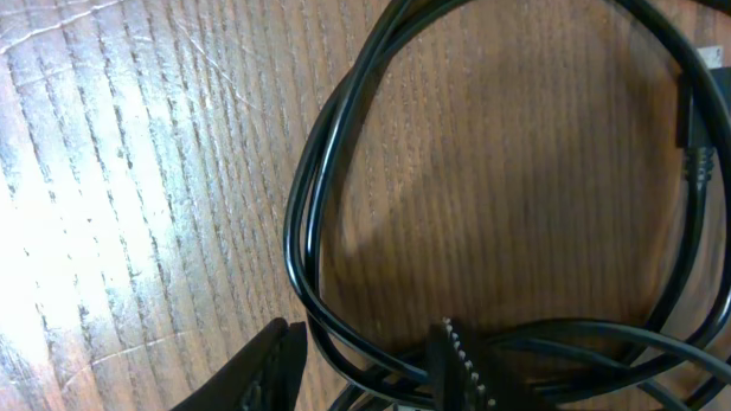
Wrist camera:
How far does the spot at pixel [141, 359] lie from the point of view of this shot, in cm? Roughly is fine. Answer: Roughly 11 centimetres.
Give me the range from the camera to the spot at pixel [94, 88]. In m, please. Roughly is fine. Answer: Depth: 0.09 metres.
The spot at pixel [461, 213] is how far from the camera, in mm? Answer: It's 109 millimetres away.
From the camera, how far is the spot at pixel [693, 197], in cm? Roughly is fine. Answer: Somewhere near 11 centimetres.
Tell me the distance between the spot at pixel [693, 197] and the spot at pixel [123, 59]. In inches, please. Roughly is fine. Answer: Somewhere around 6 inches.
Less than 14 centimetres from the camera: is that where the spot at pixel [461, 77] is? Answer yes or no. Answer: Yes
